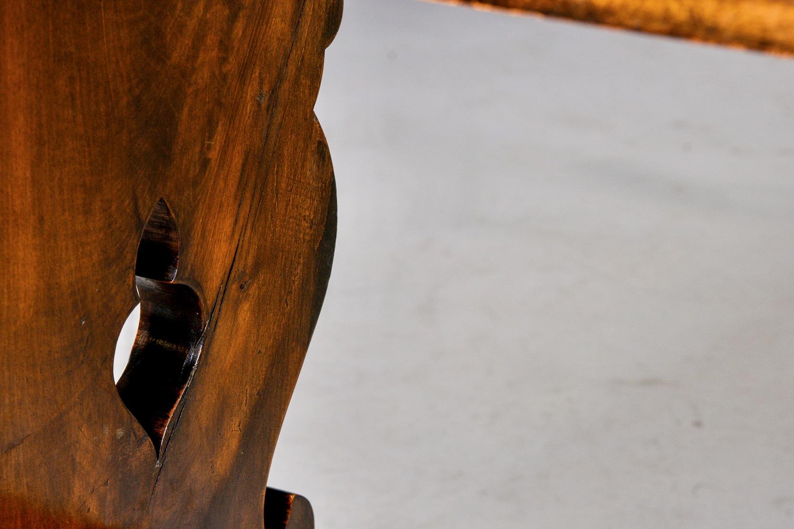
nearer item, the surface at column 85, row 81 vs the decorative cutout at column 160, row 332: The surface at column 85, row 81.
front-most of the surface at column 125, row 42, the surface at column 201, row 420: The surface at column 125, row 42.
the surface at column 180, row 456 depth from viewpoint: 1.21 meters.
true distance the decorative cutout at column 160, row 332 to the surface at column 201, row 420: 0.06 meters.
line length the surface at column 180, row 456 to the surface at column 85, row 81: 0.27 meters.
